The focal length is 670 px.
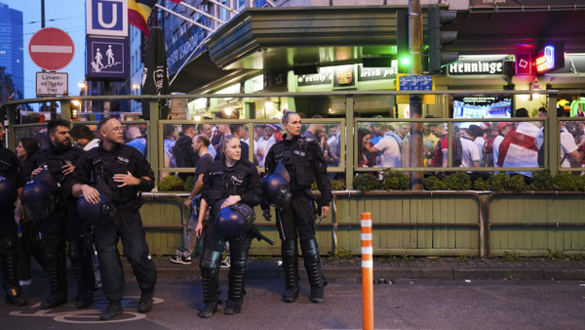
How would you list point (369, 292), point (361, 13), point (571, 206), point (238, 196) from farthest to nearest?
point (361, 13)
point (571, 206)
point (238, 196)
point (369, 292)

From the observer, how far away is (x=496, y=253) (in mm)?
8773

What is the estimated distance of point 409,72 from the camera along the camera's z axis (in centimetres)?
959

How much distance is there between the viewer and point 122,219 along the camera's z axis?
6.37 m

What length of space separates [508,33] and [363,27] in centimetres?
396

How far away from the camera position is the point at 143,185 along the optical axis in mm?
6363

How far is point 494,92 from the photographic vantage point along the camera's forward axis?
909 cm

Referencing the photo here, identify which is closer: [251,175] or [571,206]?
[251,175]

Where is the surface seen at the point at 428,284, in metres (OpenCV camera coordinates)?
(1.59, 1.40, 7.84)

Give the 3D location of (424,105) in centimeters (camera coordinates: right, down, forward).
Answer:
(317, -142, 1608)

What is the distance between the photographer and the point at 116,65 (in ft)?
32.1

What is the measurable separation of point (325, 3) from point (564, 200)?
8.80 metres

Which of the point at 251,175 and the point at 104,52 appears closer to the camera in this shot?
the point at 251,175

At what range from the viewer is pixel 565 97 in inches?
657

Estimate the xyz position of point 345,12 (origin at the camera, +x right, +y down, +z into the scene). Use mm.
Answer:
(1161, -3335, 14625)

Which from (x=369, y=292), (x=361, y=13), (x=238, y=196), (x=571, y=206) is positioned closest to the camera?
(x=369, y=292)

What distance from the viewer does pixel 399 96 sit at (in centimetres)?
935

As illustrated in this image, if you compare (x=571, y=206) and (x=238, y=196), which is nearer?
(x=238, y=196)

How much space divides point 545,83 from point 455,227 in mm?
9484

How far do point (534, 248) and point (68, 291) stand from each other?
19.2 ft

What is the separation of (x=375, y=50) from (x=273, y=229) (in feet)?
26.0

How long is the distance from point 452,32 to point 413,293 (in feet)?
13.2

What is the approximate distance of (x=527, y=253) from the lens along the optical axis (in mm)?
8766
